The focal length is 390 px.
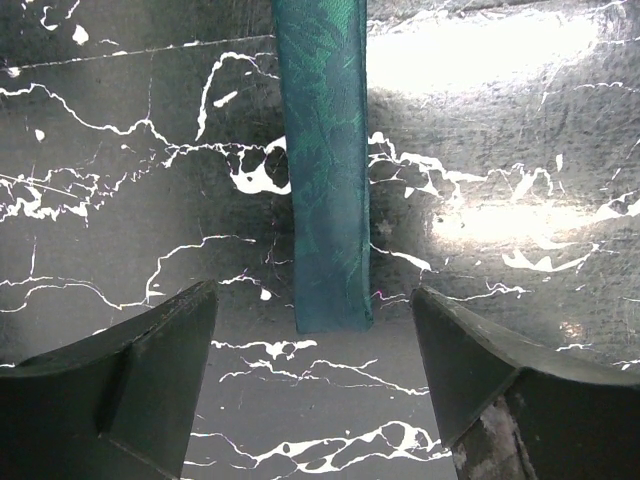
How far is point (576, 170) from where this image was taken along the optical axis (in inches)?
6.29

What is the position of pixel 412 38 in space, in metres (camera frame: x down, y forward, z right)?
(-0.079, 0.150, 0.035)

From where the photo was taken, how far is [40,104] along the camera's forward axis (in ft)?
0.559

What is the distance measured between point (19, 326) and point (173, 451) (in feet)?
0.501

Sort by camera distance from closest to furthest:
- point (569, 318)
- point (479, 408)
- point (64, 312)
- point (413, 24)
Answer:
1. point (479, 408)
2. point (413, 24)
3. point (569, 318)
4. point (64, 312)

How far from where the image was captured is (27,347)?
0.215 metres

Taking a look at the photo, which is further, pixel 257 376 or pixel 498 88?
pixel 257 376

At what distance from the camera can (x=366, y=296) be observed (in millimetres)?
176

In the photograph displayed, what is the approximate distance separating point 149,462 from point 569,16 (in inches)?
7.94

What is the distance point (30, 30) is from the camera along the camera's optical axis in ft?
0.528

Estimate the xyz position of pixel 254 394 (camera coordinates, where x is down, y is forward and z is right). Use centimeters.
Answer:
(8.2, 21.1, -3.6)

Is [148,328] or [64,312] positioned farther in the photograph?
[64,312]

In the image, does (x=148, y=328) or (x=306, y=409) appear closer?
(x=148, y=328)

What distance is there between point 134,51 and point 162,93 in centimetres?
1.9

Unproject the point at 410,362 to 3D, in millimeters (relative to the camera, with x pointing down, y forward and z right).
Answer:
(60, 196, 45)

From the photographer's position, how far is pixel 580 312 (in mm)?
179

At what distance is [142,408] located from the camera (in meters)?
0.096

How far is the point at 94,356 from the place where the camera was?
0.081m

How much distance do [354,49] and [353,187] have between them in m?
0.053

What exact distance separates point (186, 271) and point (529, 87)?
0.170m

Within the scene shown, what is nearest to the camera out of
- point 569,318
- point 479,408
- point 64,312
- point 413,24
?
point 479,408

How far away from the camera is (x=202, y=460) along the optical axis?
23.0 cm

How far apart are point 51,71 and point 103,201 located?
0.058 m
